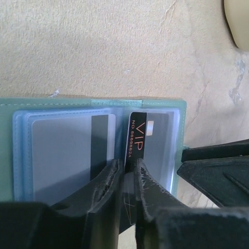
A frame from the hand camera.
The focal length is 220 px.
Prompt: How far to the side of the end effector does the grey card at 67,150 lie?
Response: Left 3.3 centimetres

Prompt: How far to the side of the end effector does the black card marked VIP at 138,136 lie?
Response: Right 0.7 centimetres

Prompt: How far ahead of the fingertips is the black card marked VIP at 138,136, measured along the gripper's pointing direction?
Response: Approx. 1.9 centimetres

